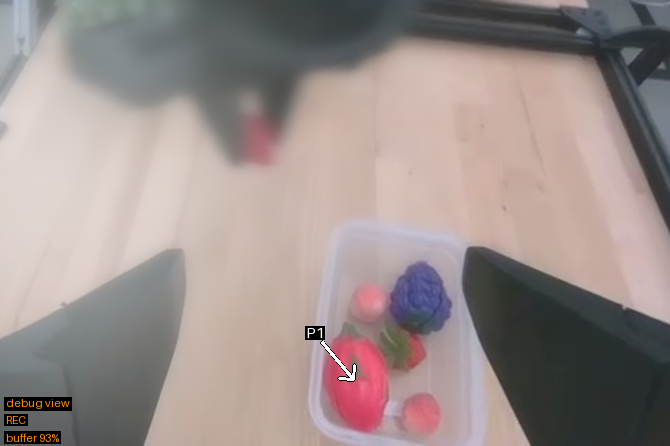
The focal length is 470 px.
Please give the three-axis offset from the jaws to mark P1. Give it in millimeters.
Right 43 mm, down 189 mm, forward 170 mm.
